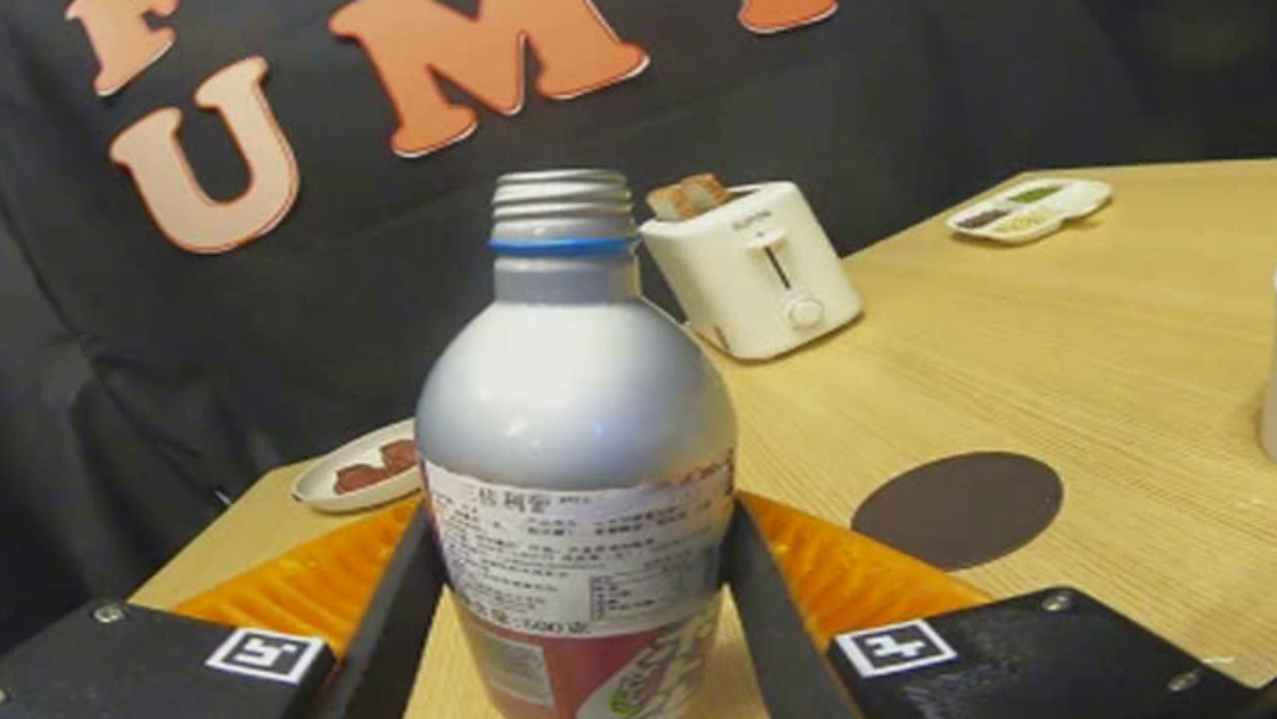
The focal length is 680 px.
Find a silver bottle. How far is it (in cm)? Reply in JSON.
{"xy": [575, 414], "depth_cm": 10.6}
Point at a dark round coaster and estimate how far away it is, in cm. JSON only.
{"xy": [961, 513], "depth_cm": 23.9}
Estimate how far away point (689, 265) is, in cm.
54.5
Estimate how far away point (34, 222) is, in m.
0.844
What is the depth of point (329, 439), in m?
0.942
